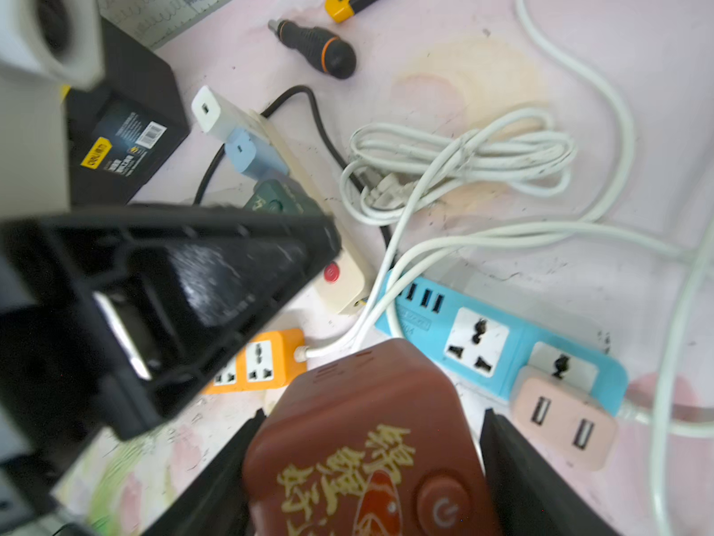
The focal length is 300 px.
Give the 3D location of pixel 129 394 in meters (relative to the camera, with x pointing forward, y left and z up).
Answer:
(0.092, 0.066, -0.034)

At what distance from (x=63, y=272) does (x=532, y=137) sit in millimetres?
253

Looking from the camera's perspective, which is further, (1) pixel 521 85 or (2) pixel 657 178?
(1) pixel 521 85

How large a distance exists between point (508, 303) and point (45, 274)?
0.239m

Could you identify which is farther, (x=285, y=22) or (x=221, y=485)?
(x=285, y=22)

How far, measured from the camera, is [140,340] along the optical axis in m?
0.093

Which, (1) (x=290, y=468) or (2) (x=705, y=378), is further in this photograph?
(2) (x=705, y=378)

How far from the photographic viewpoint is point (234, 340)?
10.7cm

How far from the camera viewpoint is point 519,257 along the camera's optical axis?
0.218 m

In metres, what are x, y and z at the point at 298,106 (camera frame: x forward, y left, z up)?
(0.348, 0.066, 0.174)

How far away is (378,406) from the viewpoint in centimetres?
7.0

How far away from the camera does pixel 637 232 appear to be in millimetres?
176

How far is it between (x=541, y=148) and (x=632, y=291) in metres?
0.106

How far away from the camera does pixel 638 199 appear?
187 mm

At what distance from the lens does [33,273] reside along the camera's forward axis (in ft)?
0.261

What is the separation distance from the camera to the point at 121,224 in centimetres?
8.6

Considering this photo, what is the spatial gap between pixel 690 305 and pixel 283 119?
0.383 meters

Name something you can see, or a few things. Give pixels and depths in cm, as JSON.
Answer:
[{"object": "blue power strip", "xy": [522, 345], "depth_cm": 18.6}, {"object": "pink adapter", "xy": [566, 416], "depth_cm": 13.5}, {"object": "red-brown cube plug", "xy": [365, 444], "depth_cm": 6.8}, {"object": "beige strip", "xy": [342, 282], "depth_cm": 25.9}]
